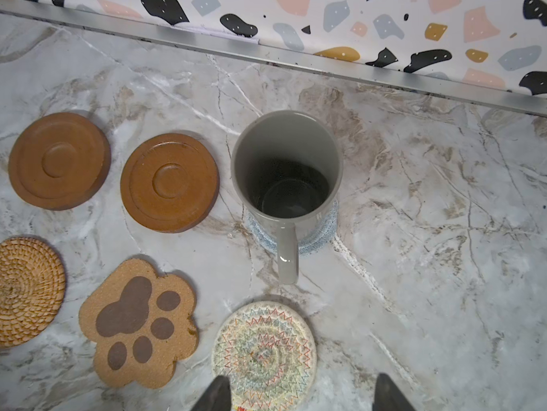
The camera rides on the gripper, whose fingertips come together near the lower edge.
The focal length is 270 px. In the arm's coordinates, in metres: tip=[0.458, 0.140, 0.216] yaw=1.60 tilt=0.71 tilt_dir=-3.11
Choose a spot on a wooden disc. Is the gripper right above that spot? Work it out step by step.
Wooden disc: at (60, 152)
Where the gripper would land: (303, 337)
Gap right in the picture ≈ -0.283 m
Gap up in the picture ≈ 0.187 m
Picture right, in the arm's axes = (cos(yaw), sin(yaw)) = (cos(1.60), sin(1.60)) = (-0.029, 1.000)
Picture up, in the arm's axes = (-sin(yaw), cos(yaw)) = (-1.000, -0.029)
Move = gap right * picture right + gap up * picture up = -0.283 * (-0.029, 1.000) + 0.187 * (-1.000, -0.029) = (-0.179, -0.288) m
New position = tip + move = (0.458, 0.140) + (-0.179, -0.288) = (0.279, -0.148) m
Distance to move = sqrt((-0.179)^2 + (-0.288)^2) = 0.339 m
Lined up (within 0.02 m)? 0.339 >= 0.02, so no
